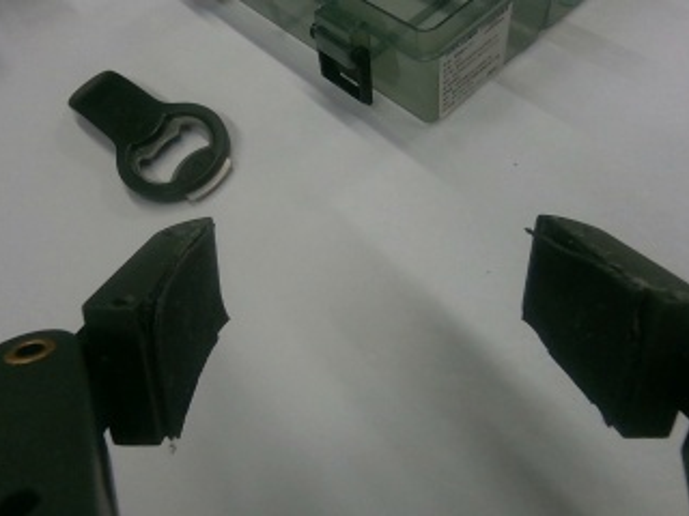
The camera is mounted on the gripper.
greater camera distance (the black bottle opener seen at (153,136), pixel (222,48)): Pixel (222,48).
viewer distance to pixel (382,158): 17.3 cm.
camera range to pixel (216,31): 22.7 cm.
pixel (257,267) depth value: 15.7 cm.
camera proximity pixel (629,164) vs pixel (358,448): Pixel (358,448).
